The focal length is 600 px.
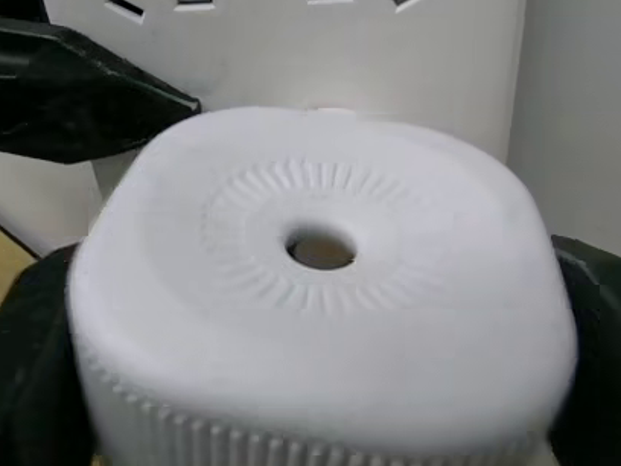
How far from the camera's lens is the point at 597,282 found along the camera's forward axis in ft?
0.248

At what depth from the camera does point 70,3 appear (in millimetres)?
116

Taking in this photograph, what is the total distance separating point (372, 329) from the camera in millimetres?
66

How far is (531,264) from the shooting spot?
0.075 metres

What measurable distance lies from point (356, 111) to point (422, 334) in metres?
0.064

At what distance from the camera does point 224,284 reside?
0.066m

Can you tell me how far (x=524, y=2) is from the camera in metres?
0.109

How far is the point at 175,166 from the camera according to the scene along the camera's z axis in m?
0.082

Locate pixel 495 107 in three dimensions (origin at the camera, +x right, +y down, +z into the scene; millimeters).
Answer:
(37, -25, 121)

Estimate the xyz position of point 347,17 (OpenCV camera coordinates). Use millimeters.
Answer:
(7, -40, 108)

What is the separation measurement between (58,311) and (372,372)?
0.036 metres

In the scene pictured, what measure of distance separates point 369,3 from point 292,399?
0.075 m

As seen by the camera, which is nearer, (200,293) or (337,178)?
(200,293)

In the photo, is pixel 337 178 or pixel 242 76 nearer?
pixel 337 178

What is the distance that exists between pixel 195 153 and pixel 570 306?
0.173ft

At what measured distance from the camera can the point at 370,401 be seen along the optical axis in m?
0.061

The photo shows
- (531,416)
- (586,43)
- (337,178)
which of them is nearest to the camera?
(531,416)
